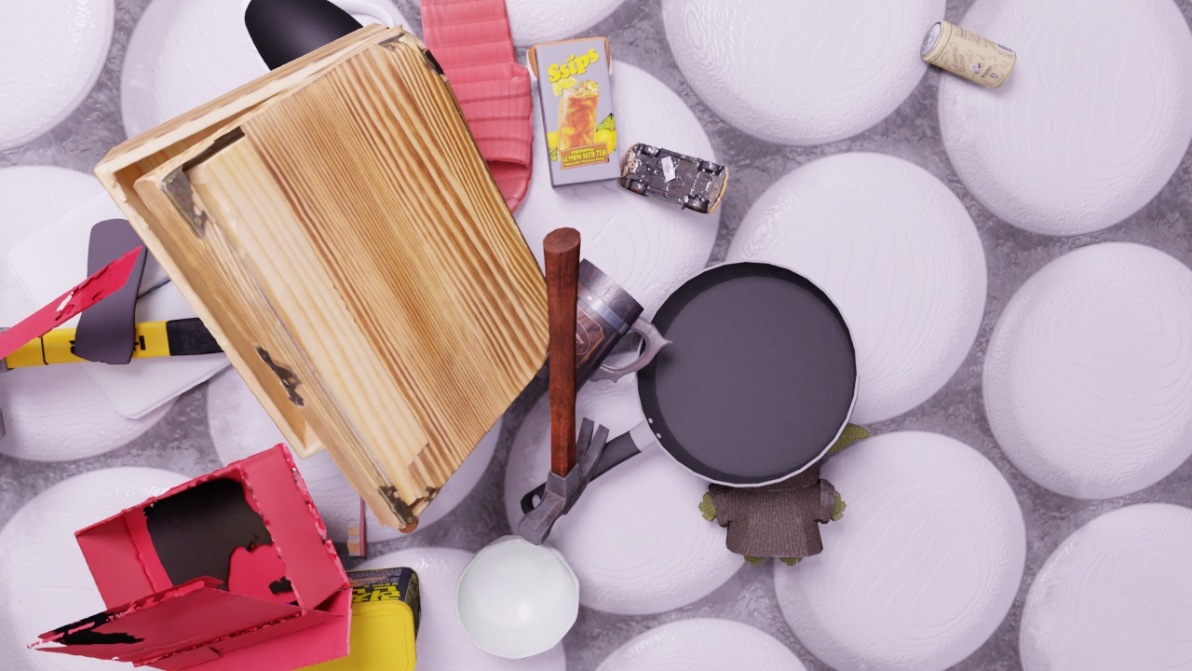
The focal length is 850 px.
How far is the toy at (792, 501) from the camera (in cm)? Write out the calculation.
Edges: (699, 508), (869, 433)
True span: about 18.0 cm
Span in the image = sqrt((869 - 699)^2 + (508 - 433)^2) = 186 px
Distance = focal length * true span / span in the image = 850 * 18.0 / 186 = 82.3 cm
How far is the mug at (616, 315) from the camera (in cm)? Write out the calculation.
Edges: (581, 259), (580, 387)
True span: about 11.7 cm
Span in the image = sqrt((581 - 580)^2 + (387 - 259)^2) = 128 px
Distance = focal length * true span / span in the image = 850 * 11.7 / 128 = 77.7 cm
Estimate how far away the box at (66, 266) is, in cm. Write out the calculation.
Edges: (51, 222), (177, 396)
True span: about 19.3 cm
Span in the image = sqrt((177 - 51)^2 + (396 - 222)^2) = 215 px
Distance = focal length * true span / span in the image = 850 * 19.3 / 215 = 76.3 cm
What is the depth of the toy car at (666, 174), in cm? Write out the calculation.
Edges: (620, 163), (725, 191)
True span: about 10.0 cm
Span in the image = sqrt((725 - 620)^2 + (191 - 163)^2) = 109 px
Distance = focal length * true span / span in the image = 850 * 10.0 / 109 = 78.0 cm
